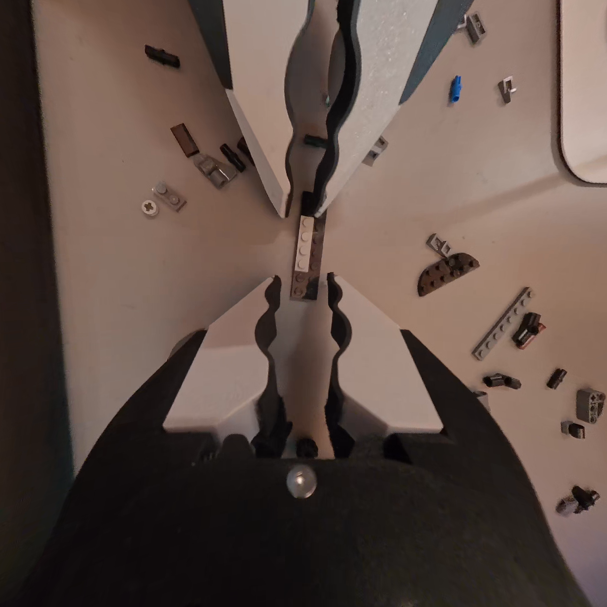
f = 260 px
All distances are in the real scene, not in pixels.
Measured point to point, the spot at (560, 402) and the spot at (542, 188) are 16 centimeters apart.
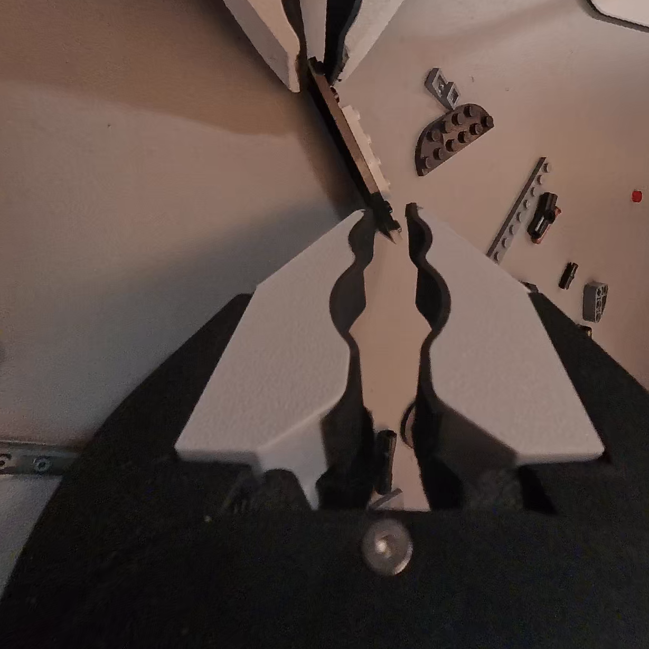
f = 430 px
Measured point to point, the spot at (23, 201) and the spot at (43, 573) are 8 centimeters apart.
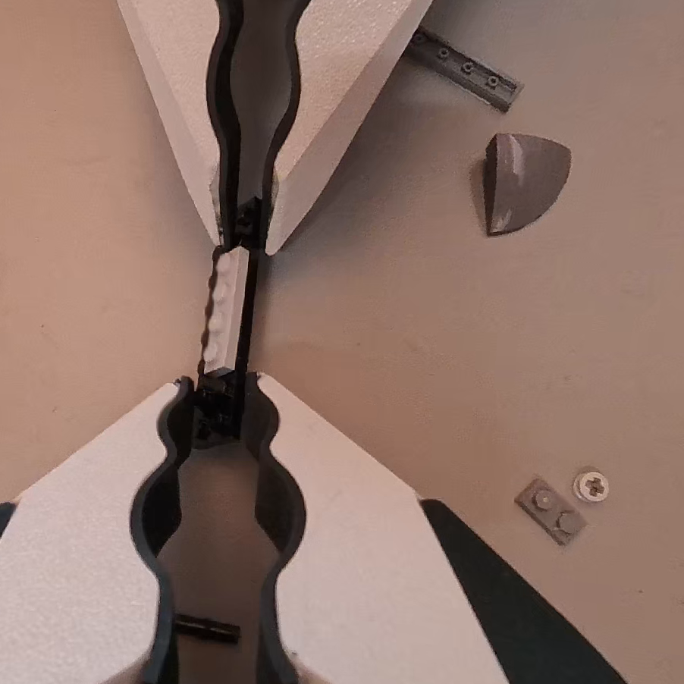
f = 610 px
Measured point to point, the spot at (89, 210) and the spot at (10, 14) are 7 centimeters apart.
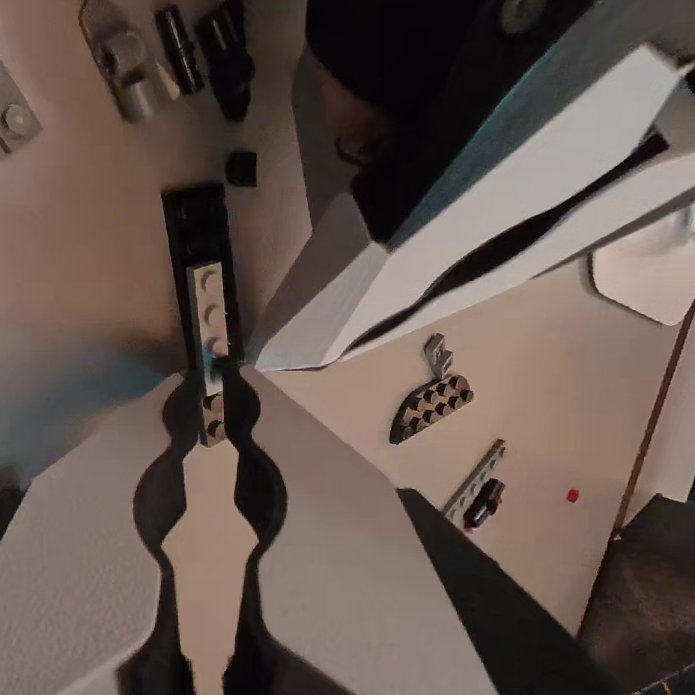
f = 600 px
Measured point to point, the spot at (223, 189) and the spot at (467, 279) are 6 centimeters apart.
